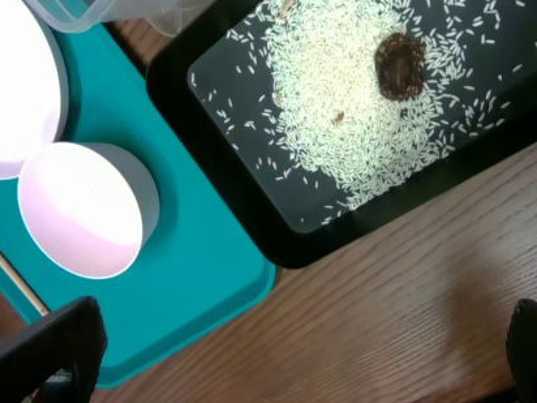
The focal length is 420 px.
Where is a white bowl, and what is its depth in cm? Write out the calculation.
Location: (89, 200)
Edges: (21, 210), (158, 210)
Span in pixels = 158 − 21 = 137 px
Actual span ≈ 12.0 cm
Depth = focal length × actual span ÷ span in pixels = 420 × 12.0 ÷ 137 = 36.8 cm
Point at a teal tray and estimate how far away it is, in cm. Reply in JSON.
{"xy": [198, 277], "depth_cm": 39.3}
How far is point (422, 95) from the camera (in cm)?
29.5
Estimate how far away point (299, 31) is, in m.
0.304
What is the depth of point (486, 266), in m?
0.324
